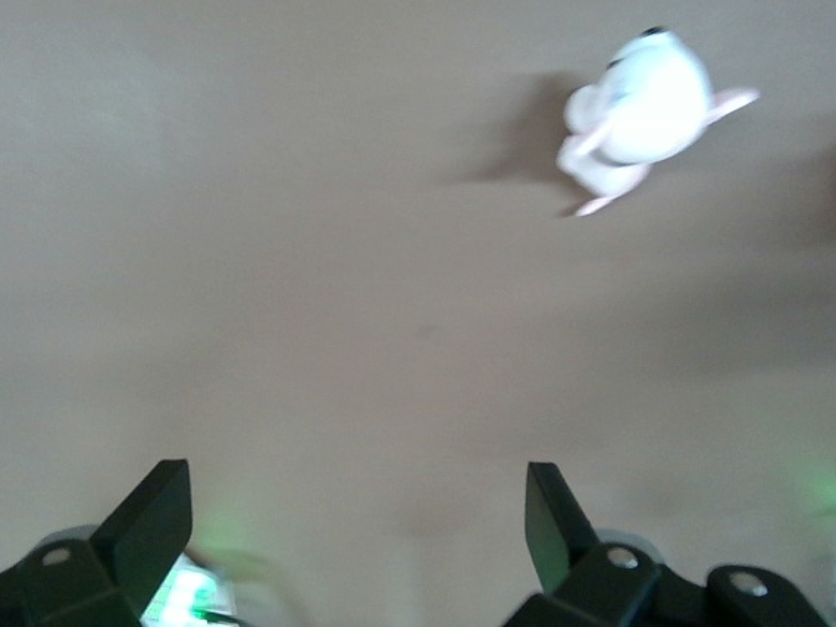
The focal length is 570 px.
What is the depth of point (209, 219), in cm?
64.1
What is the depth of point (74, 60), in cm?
59.6
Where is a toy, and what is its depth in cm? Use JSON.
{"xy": [651, 102], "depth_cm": 47.3}
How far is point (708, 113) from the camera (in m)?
0.500
